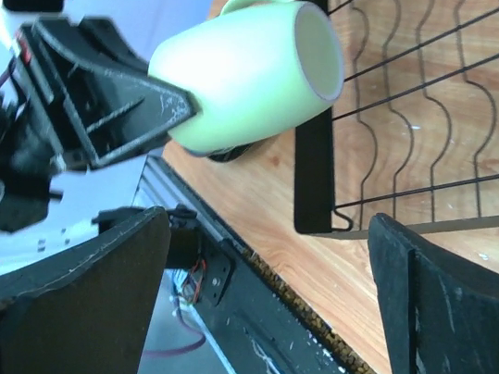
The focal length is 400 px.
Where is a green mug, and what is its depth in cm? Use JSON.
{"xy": [255, 62], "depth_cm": 20.8}
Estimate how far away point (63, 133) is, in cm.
25.3
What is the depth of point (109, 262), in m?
0.099
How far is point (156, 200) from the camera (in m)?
0.765
